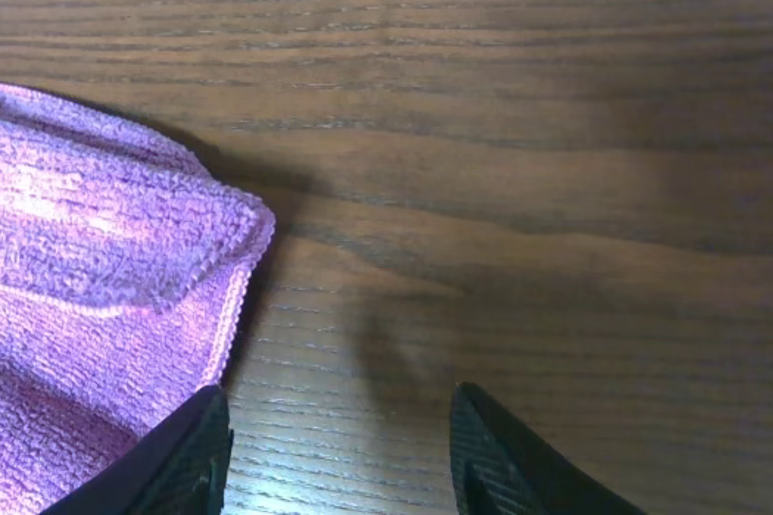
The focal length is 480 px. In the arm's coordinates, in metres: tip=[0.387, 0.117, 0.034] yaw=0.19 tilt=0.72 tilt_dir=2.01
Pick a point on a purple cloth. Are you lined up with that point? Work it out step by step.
Purple cloth: pixel (64, 244)
Where the gripper would land, going straight down: (364, 410)
Gap right in the picture: about -0.094 m
Gap up in the picture: about 0.049 m
Picture right, in the arm's axes = (cos(yaw), sin(yaw)) = (cos(0.19), sin(0.19)) = (0.982, 0.189)
Picture up, in the arm's axes = (-sin(yaw), cos(yaw)) = (-0.189, 0.982)
Move = gap right * picture right + gap up * picture up = -0.094 * (0.982, 0.189) + 0.049 * (-0.189, 0.982) = (-0.102, 0.030) m
New position = tip + move = (0.387, 0.117) + (-0.102, 0.030) = (0.285, 0.147) m
Distance to move = sqrt((-0.102)^2 + 0.030^2) = 0.106 m
Lined up (within 0.02 m)? 0.106 >= 0.02, so no
